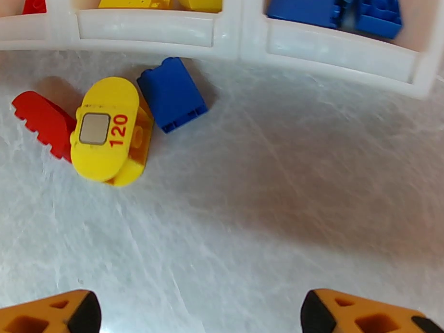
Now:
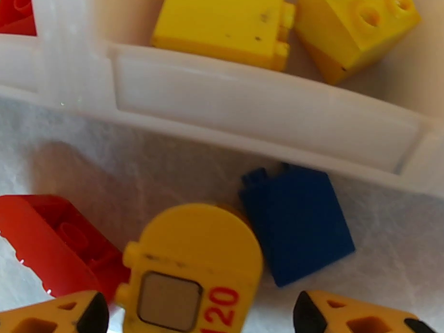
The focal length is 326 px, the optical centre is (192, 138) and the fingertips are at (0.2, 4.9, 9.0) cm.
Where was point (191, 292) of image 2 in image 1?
[105, 120]
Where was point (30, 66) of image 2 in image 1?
[41, 27]
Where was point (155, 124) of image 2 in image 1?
[95, 44]
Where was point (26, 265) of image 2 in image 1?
[31, 130]
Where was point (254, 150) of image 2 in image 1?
[142, 48]
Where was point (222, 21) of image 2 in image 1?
out of view
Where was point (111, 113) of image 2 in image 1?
[77, 42]
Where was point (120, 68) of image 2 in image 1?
[80, 20]
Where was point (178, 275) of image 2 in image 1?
[99, 112]
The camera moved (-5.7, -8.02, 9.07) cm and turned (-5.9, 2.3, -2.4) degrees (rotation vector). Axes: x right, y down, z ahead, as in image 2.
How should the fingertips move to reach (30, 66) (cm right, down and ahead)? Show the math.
In image 1: (41, 27)
Lens distortion: too large to triangulate
Estimated depth ~ 9.8 cm
Right of the camera ~ -5.5 cm
Down from the camera ~ -2.4 cm
Offset = (right, down, depth) - fingertips = (-5.5, -2.4, 9.8) - (0.2, 4.9, 9.0) = (-5.7, -7.3, 0.8) cm
Between the fingers? no
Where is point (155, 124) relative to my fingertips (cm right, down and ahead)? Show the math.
In image 1: (95, 44)
Lens distortion: too large to triangulate
Estimated depth ~ 9.8 cm
Right of the camera = (x - centre x) * depth / focal length = (155 - 192) * 9.8 / 326 = -1.1 cm
Down from the camera = (y - centre y) * depth / focal length = (124 - 138) * 9.8 / 326 = -0.4 cm
Offset = (right, down, depth) - fingertips = (-1.1, -0.4, 9.8) - (0.2, 4.9, 9.0) = (-1.3, -5.3, 0.8) cm
Between the fingers? no
